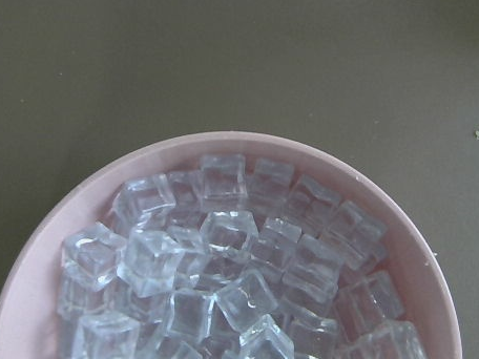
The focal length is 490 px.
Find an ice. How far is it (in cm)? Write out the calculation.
Location: (94, 250)
Endpoints: (67, 238), (115, 270)
Size in pixels = sqrt((115 - 67)^2 + (270 - 238)^2) = 58 px
Real size: about 2.7 cm
Distance = focal length * real size / size in pixels = 490 * 2.7 / 58 = 22.8 cm
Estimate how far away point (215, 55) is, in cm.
31.6
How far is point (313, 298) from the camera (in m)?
0.247
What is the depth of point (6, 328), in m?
0.206
